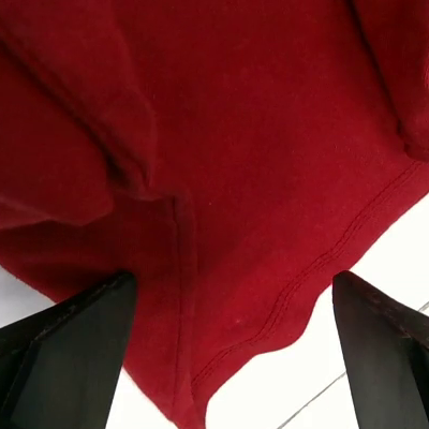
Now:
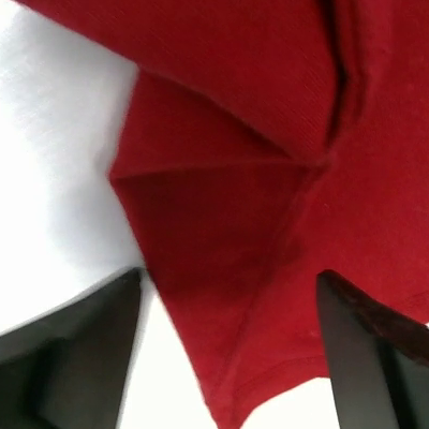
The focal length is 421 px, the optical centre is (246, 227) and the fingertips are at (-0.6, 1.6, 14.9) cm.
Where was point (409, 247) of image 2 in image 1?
[299, 215]
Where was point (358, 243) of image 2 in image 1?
[246, 227]
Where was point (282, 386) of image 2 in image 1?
[226, 374]
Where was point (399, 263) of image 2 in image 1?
[295, 232]
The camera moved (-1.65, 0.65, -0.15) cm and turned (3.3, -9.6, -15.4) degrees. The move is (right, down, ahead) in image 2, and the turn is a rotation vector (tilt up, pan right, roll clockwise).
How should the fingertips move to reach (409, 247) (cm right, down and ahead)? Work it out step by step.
Same point in image 1: (299, 215)
Lens distortion: small
With the camera's turn undone = (299, 215) rotated by (-3.3, 9.6, 15.4) degrees = (370, 264)
Parallax in x = 370 − 409 = -39 px
Pixels from centre = 370 − 246 = 124 px
Depth = (focal length × move right − pixels from centre × move ahead) / parallax = (421 × (-1.65) − 124 × (-0.15)) / (-39) = (-694.65 − (-18.6)) / (-39) = -676.05 / (-39) = 17.3 cm
Right of the camera = (x − centre x) × depth / focal length = (409 − 246) × 17.3 / 421 = 6.7 cm
Down from the camera = (y − centre y) × depth / focal length = (247 − 227) × 17.3 / 421 = 0.8 cm
From the fingertips = (right, down, depth) − fingertips = (6.7, 0.8, 17.3) − (-0.6, 1.6, 14.9) = (7.3, -0.8, 2.4) cm
Would closing now pinch that exact spot? no
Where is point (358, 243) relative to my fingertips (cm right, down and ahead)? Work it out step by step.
Same point in image 1: (246, 227)
Lens distortion: small
With the camera's turn undone = (246, 227) rotated by (-3.3, 9.6, 15.4) degrees = (313, 261)
Parallax in x = 313 − 358 = -45 px
Pixels from centre = 313 − 246 = 67 px
Depth = (focal length × move right − pixels from centre × move ahead) / parallax = (421 × (-1.65) − 67 × (-0.15)) / (-45) = (-694.65 − (-10.05)) / (-45) = -684.6 / (-45) = 15.2 cm
Right of the camera = (x − centre x) × depth / focal length = (358 − 246) × 15.2 / 421 = 4.0 cm
Down from the camera = (y − centre y) × depth / focal length = (243 − 227) × 15.2 / 421 = 0.6 cm
From the fingertips = (right, down, depth) − fingertips = (4.0, 0.6, 15.2) − (-0.6, 1.6, 14.9) = (4.6, -1.0, 0.3) cm
Would closing now pinch that exact spot? maybe
